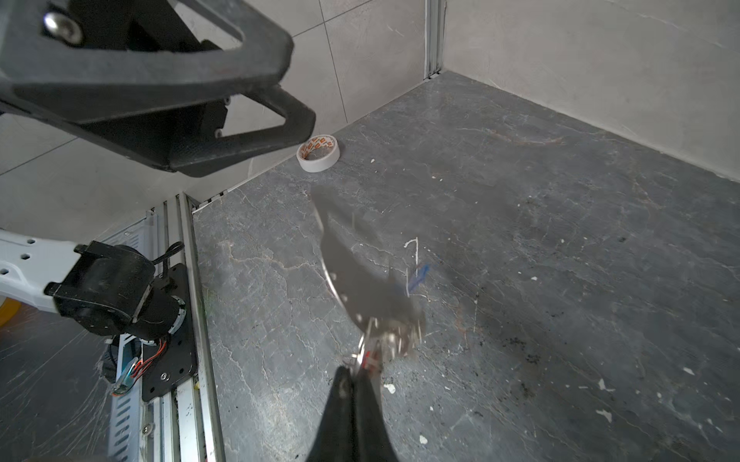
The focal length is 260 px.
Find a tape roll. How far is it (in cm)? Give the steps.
Location: (322, 145)
Edge pixels: (300, 164), (336, 142)
Size in the image = √((336 - 300)² + (164 - 142)²) = 42 px
Actual size ≈ 9.2 cm
Distance = focal length × actual size / size in the image = 260 × 9.2 / 42 = 57.0 cm
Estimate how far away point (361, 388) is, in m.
0.08
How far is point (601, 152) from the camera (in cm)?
41.1
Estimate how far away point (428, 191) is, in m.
0.44
